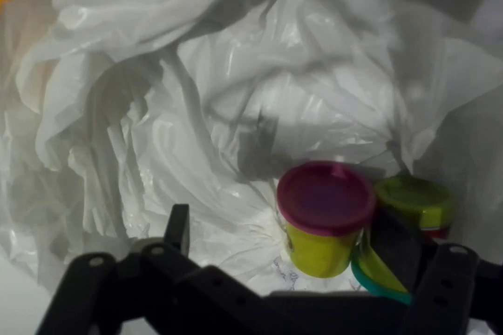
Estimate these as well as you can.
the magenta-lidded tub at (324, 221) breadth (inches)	2
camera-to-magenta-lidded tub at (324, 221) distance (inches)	7
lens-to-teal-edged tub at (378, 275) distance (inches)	7
